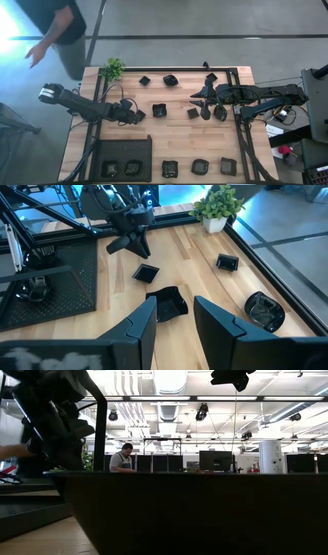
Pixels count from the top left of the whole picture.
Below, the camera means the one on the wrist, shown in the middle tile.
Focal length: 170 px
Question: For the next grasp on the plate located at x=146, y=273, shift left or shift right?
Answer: From what I can see, left.

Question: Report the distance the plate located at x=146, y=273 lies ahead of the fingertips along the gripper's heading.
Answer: Estimated 37.1 centimetres.

